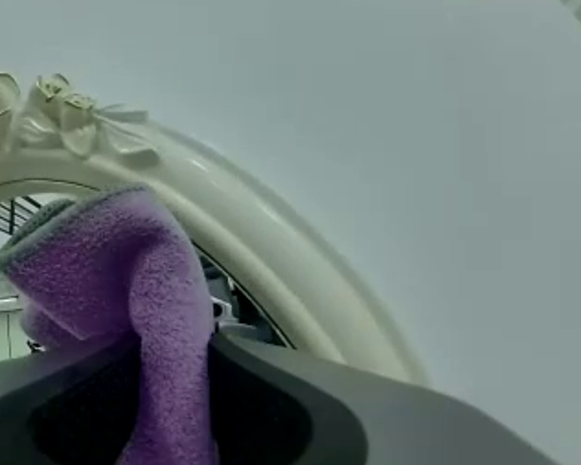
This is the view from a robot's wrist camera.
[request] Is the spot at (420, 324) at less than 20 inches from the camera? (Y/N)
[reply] Y.
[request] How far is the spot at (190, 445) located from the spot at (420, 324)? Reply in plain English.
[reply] The spot at (190, 445) and the spot at (420, 324) sit about 5.3 inches from each other.
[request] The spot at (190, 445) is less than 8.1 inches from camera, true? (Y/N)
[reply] Y.
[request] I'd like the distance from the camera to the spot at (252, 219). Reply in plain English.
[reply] Measured from the camera, the spot at (252, 219) is 5.8 inches away.
